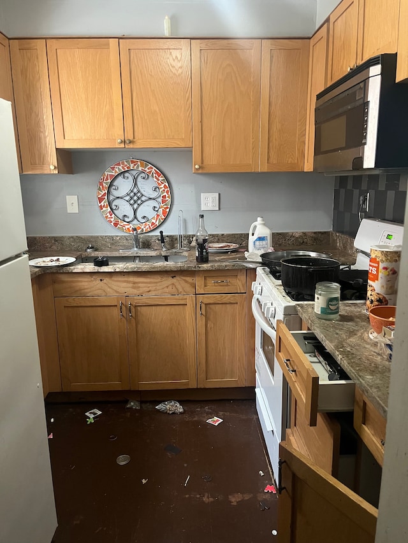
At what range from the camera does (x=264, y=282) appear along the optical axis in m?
1.98

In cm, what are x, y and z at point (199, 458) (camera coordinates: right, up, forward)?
(-2, -94, 202)

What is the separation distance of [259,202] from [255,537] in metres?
2.03

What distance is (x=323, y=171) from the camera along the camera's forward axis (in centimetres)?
200

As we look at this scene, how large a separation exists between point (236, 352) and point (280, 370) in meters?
0.83

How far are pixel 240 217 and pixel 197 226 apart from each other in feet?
1.02

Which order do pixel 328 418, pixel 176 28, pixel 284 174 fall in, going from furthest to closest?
pixel 284 174
pixel 176 28
pixel 328 418

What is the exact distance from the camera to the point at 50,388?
2.46 m

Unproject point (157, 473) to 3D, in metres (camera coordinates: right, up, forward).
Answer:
(-0.22, -0.97, 1.91)

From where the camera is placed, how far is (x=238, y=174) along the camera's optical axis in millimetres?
2816

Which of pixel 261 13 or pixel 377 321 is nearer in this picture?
pixel 377 321

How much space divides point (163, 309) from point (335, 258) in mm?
1081

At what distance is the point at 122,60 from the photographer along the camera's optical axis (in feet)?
7.77

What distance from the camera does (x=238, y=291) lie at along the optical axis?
240 centimetres

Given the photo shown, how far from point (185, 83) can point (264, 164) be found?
0.69 m

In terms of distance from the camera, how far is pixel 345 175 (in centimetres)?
264

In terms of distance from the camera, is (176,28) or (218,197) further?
(218,197)

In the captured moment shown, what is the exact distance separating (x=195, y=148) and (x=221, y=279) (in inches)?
32.7

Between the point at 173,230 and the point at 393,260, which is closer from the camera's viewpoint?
the point at 393,260

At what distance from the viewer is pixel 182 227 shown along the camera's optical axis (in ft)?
9.41

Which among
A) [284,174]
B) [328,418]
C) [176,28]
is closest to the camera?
[328,418]

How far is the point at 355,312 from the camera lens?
144 cm

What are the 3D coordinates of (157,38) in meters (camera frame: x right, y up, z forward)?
(-0.28, 1.38, 2.37)
